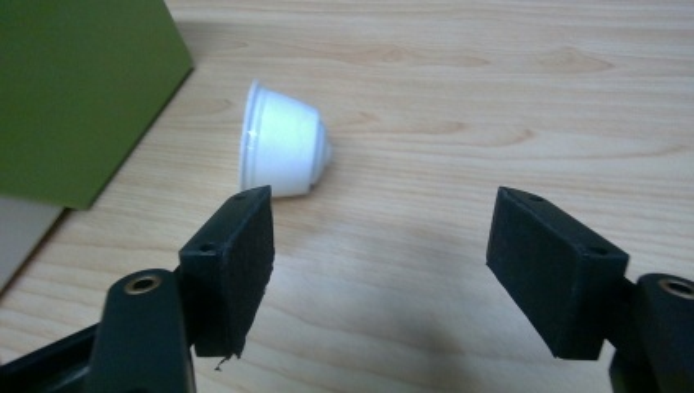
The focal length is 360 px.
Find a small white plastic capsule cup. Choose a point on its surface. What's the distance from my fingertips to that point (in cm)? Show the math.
Where the fingertips would meet: at (374, 217), depth ≈ 11.2 cm
Small white plastic capsule cup: at (285, 154), depth ≈ 13.9 cm
Ahead = object depth − fingertip depth = 13.9 − 11.2 = 2.7 cm
Right of the fingertips ≈ -3.3 cm
Down from the fingertips ≈ -2.3 cm
Distance = √(ahead² + right² + down²) = √(2.7² + (-3.3)² + (-2.3)²) = 4.8 cm
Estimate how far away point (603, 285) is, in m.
0.067
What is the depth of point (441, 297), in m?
0.133
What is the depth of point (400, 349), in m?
0.124
